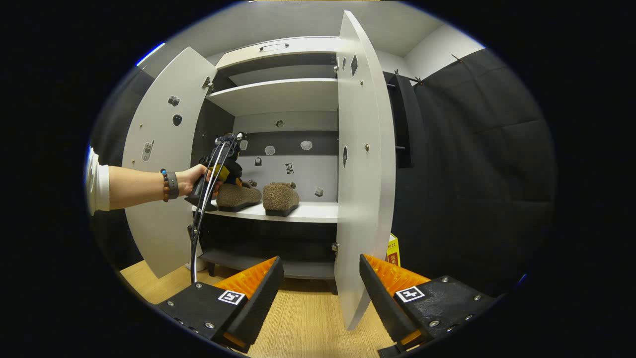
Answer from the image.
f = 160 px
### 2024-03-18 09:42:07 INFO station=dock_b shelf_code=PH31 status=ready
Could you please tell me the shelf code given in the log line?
PH31

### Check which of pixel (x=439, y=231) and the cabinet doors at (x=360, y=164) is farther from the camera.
pixel (x=439, y=231)

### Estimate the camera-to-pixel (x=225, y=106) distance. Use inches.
19 inches

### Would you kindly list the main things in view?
There is an open white cabinet, a pair of brown shoe-like objects on a shelf, a person's arm holding a black device, two gripper jaws with orange parts, a wooden surface and black curtains.

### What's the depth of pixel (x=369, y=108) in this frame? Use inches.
5 inches

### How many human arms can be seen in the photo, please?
Just one arm.

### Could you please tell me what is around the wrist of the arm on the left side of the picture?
It is a beaded bracelet.

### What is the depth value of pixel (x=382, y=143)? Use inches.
5 inches

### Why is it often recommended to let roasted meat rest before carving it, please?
Resting lets the juices settle back through the meat, so less is lost when it is cut.

